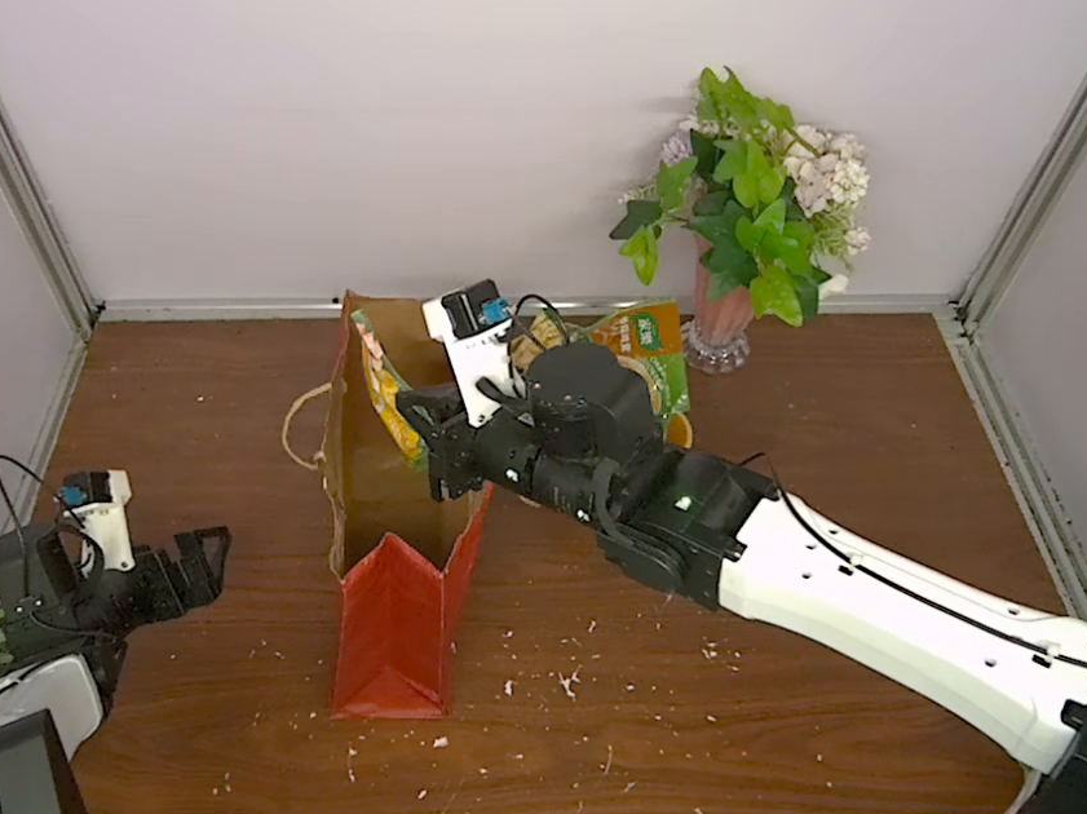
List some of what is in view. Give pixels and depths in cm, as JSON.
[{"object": "green plant in pink vase", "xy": [767, 198], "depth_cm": 90.3}]
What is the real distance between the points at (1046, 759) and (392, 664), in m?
0.546
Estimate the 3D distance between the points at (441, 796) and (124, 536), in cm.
36.7
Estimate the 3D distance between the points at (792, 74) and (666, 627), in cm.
59.2
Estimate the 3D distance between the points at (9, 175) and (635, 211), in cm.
71.1
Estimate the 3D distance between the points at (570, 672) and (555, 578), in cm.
11.0
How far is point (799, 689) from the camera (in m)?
0.916
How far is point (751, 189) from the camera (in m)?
0.897
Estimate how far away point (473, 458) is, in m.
0.646
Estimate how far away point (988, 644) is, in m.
0.461
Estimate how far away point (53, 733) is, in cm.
48.4
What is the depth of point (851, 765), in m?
0.863
